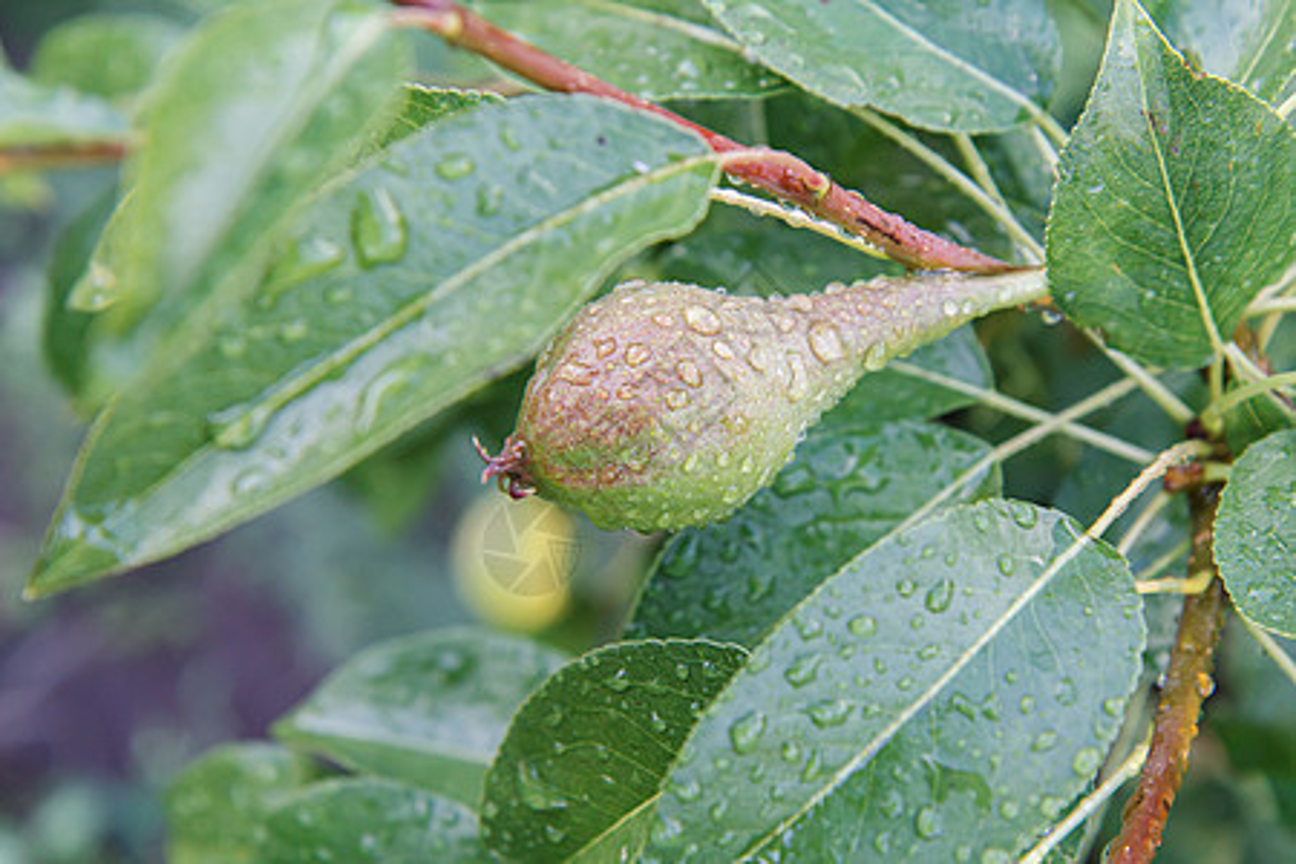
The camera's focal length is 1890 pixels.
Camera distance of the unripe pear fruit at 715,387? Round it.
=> Roughly 0.18 m
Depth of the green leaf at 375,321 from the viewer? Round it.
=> Roughly 0.16 m
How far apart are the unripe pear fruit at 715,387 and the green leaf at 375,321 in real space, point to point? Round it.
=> Roughly 0.04 m
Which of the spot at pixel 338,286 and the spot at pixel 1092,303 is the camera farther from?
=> The spot at pixel 1092,303
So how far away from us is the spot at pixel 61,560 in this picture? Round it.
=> Roughly 0.16 m
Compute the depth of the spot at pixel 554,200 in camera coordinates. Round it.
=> Roughly 0.17 m
